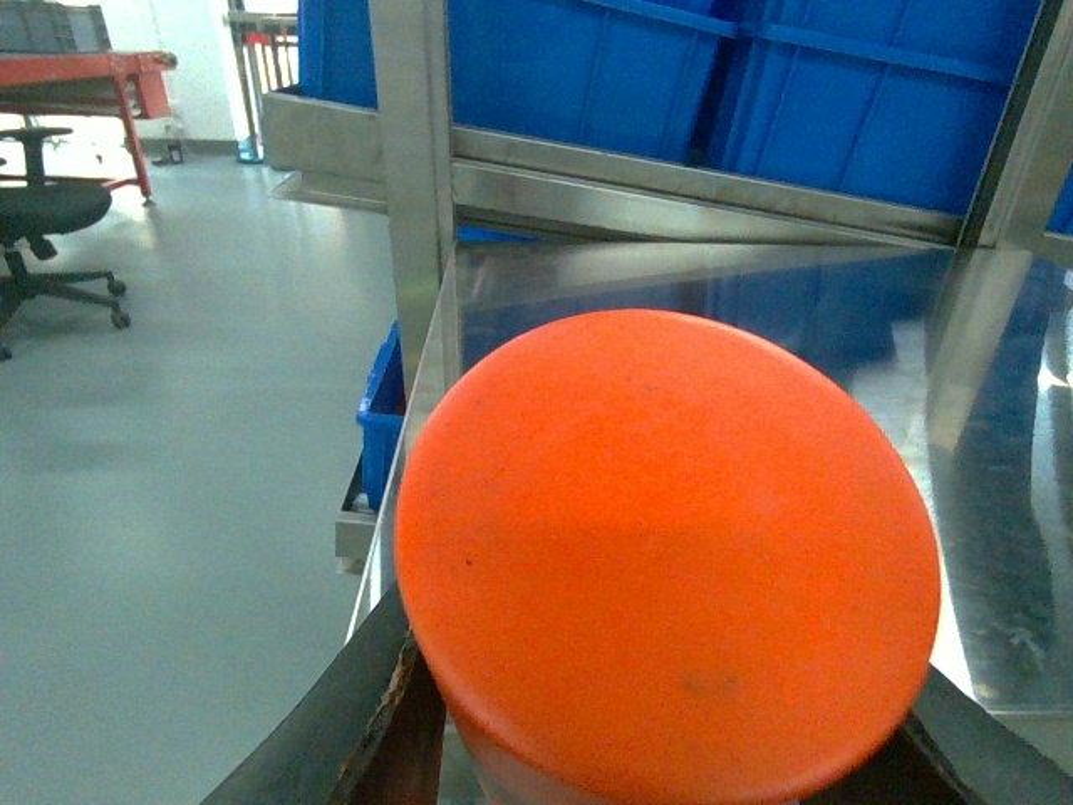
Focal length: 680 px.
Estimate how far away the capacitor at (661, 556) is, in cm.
6.3
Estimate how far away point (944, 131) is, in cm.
74.1
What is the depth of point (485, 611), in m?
0.06
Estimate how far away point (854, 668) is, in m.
0.06
